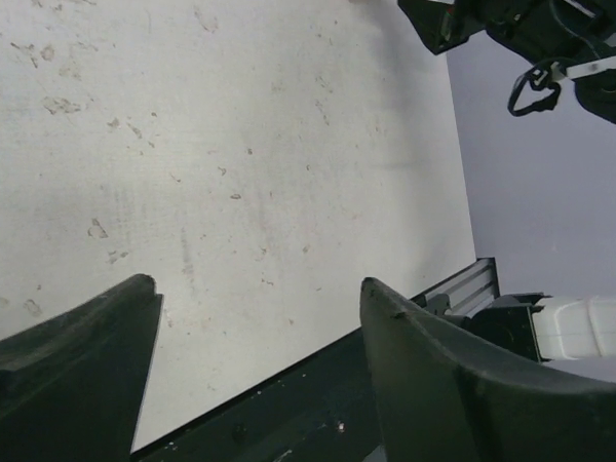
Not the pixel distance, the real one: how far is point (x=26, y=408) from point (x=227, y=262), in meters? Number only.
0.285
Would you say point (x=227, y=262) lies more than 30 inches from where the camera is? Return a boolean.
false
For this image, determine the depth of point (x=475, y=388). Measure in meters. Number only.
0.066
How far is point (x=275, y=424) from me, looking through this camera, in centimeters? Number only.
37.8
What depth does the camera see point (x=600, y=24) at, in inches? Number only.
16.1
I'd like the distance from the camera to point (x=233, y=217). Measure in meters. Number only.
0.361
